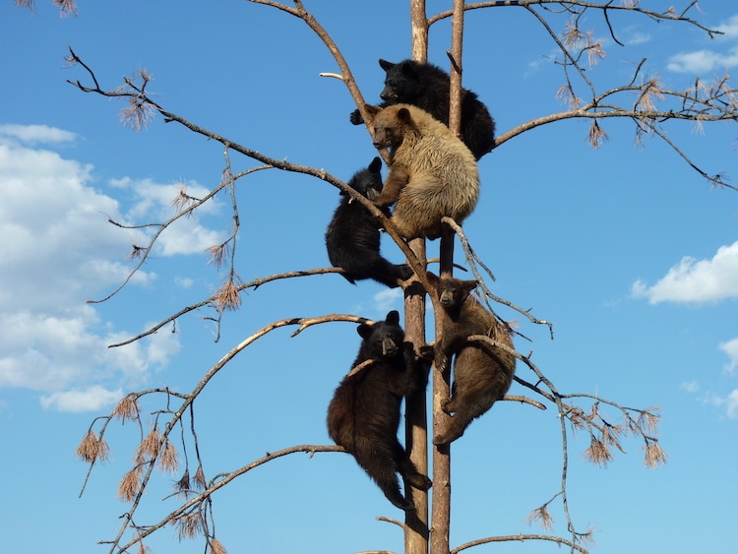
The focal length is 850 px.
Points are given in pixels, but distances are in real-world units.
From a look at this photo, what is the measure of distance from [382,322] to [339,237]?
4.88 feet

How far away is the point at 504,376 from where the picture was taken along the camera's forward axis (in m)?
6.79

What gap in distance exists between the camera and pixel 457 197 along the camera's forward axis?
693 cm

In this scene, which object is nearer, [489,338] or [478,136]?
[489,338]

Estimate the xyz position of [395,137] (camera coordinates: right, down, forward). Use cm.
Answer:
(22, -119, 722)

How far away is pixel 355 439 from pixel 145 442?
171cm

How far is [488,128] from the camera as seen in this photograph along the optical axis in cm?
809

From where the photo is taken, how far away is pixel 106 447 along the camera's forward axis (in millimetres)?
6281

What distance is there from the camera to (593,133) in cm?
822

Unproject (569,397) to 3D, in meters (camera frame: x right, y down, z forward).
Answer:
(1.40, 0.84, 5.95)

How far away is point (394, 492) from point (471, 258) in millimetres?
2278

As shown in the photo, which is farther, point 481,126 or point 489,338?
point 481,126

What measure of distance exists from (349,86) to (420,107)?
80 centimetres

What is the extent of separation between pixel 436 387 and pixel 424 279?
867mm

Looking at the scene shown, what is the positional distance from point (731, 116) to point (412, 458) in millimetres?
3828

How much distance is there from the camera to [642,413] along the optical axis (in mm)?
6168

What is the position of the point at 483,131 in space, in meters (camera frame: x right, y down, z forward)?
(1.09, -1.38, 8.07)

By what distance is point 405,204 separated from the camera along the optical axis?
22.5 feet

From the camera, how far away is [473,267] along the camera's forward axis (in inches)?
216

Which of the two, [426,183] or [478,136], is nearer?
[426,183]

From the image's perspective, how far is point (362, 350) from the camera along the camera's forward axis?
763 centimetres
